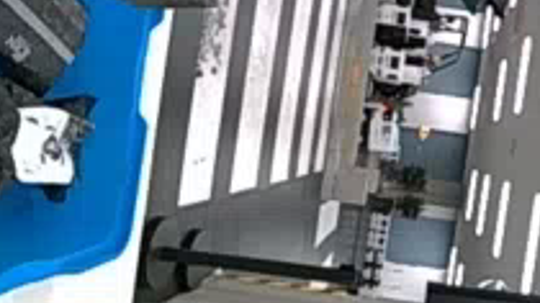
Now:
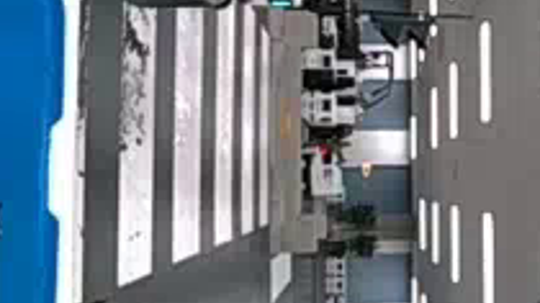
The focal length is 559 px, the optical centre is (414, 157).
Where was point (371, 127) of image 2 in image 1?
[435, 90]
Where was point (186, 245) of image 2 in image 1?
[244, 177]
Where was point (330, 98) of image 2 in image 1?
[399, 56]
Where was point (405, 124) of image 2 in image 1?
[469, 93]
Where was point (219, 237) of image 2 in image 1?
[276, 175]
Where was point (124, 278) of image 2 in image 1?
[185, 200]
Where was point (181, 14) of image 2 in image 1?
out of view
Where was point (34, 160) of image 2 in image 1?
[133, 59]
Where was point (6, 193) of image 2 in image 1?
[103, 89]
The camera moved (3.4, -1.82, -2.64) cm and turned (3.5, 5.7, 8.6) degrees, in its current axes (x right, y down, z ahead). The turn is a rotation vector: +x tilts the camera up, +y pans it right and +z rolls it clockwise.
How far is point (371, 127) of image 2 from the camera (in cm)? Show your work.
Match in image 1: (435, 90)
Lens distortion: small
Without the rotation = (435, 90) rotated by (-3.5, -5.7, -8.6) degrees = (372, 126)
Disparity in x = 372 − 371 = 1 px, too small to triangulate
Estimated depth ≈ 1267.0 cm
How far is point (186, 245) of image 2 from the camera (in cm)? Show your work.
Match in image 1: (244, 177)
Lens distortion: small
Without the rotation = (244, 177) rotated by (-3.5, -5.7, -8.6) degrees = (188, 243)
Disparity in x = 188 − 186 = 2 px, too small to triangulate
Estimated depth ≈ 352.8 cm
